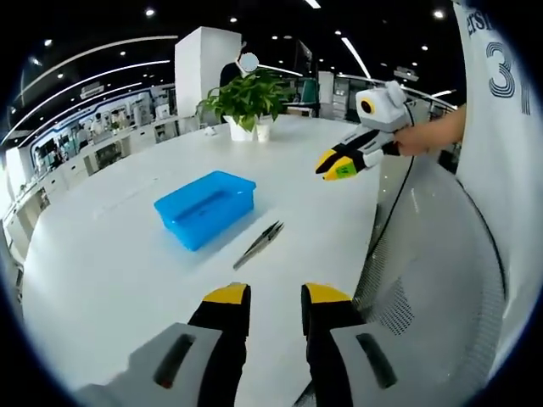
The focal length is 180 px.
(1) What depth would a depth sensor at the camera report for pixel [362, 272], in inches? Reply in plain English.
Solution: 9.2 inches or so.
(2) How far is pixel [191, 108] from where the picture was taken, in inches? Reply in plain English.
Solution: 104.1 inches or so.
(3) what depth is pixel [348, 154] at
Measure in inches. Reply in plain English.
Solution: Roughly 9.7 inches from the viewpoint.
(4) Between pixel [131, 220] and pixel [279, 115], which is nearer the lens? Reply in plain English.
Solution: Pixel [131, 220] is in front.
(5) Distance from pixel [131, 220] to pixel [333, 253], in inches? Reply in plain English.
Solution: Around 16.7 inches.
